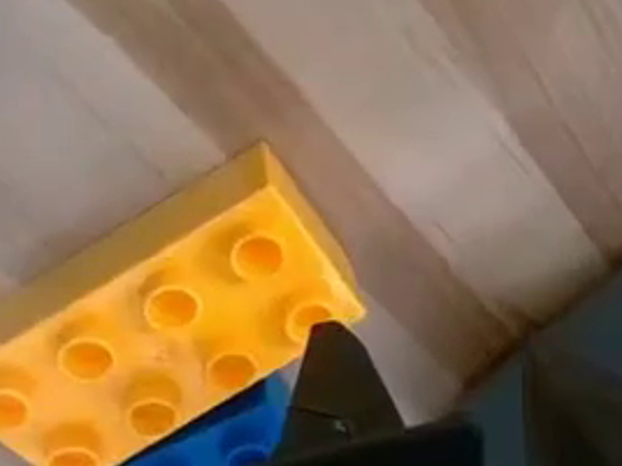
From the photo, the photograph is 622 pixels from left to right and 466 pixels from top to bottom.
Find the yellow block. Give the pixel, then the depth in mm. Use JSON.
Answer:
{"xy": [147, 344], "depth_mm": 133}

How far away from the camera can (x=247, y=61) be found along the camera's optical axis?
13.3 centimetres

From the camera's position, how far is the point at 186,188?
142mm

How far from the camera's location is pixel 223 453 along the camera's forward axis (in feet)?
0.491

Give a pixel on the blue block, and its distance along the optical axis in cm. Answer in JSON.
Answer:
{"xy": [207, 443], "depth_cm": 14.8}

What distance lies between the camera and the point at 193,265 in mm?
128

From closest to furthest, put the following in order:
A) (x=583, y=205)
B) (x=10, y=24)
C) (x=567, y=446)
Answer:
(x=567, y=446) → (x=10, y=24) → (x=583, y=205)

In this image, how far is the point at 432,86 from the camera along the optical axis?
13.9 centimetres

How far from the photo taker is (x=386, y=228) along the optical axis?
151mm

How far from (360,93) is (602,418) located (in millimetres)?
80

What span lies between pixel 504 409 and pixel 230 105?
0.276 ft

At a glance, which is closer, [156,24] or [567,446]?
[567,446]

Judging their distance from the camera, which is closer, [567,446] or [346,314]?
[567,446]

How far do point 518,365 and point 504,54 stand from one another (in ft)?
0.228

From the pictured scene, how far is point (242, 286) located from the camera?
0.428 feet

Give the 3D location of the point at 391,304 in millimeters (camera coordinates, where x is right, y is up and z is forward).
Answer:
(17, -15, 160)

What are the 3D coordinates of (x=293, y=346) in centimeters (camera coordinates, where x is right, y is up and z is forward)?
(-0.2, -2.0, 13.6)

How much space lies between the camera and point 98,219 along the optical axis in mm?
144

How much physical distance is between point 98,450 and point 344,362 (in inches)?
2.61
